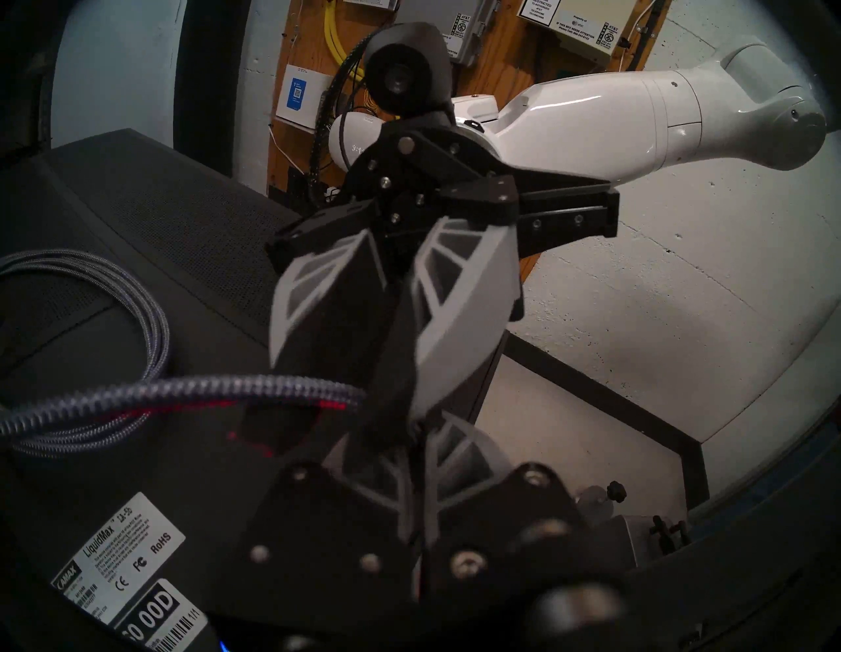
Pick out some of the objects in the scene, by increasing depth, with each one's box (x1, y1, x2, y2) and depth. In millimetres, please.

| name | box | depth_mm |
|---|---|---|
| gray electrical box | [395, 0, 501, 66] | 691 |
| wooden board | [267, 0, 671, 280] | 775 |
| yellow cable | [324, 0, 364, 82] | 937 |
| white electrical box | [276, 65, 332, 133] | 1026 |

